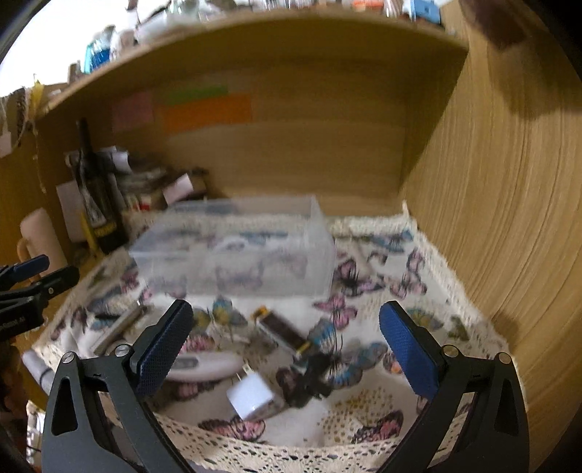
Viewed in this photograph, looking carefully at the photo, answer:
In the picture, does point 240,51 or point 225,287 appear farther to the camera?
point 240,51

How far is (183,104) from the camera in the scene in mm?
379

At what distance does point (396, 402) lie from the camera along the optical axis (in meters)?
0.144

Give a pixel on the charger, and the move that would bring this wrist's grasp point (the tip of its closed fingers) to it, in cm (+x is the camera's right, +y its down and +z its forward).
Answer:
(251, 397), offset (-2.7, 8.1, 1.0)

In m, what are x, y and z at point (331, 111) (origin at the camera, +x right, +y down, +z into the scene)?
(0.089, -0.251, 0.377)

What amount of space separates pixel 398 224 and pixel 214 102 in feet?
1.440

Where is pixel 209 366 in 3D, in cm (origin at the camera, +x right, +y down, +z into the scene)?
(-7.0, 11.5, 17.6)

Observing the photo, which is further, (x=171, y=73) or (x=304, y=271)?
(x=171, y=73)

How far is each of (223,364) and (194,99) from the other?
47.4 cm

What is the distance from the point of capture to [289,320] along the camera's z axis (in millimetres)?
245

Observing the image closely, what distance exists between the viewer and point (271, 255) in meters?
0.237

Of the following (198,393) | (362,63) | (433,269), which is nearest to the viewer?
(198,393)

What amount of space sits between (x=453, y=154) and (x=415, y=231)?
14.7 cm

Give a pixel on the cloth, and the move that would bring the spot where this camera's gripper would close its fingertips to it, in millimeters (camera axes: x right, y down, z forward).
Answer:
(411, 291), offset (172, 33, 141)

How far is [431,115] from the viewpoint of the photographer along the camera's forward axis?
26.5cm

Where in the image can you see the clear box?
(233,247)

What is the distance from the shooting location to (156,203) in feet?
1.330

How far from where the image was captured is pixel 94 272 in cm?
30.8

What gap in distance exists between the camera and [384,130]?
0.381 metres

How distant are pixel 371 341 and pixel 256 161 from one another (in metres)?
0.390
